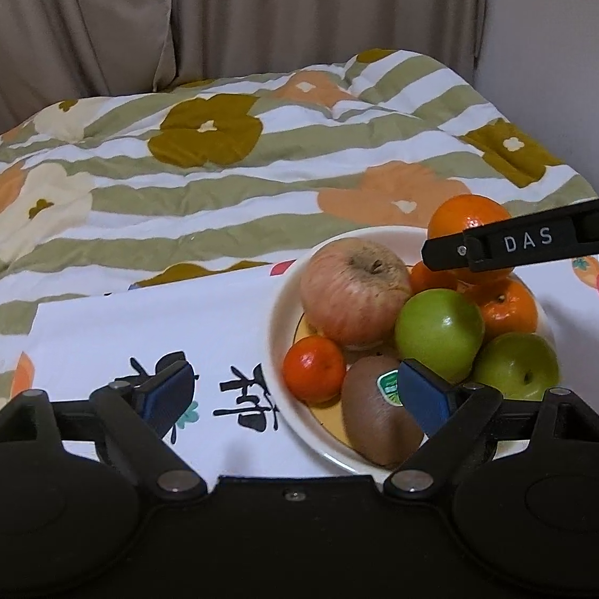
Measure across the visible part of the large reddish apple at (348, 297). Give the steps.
Real span: about 6.7 cm
Edge pixels: (328, 337), (378, 243)
Apparent span = sqrt((378 - 328)^2 + (337 - 243)^2) = 106 px
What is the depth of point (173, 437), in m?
0.226
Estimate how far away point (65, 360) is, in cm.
26.4
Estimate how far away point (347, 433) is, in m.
0.202
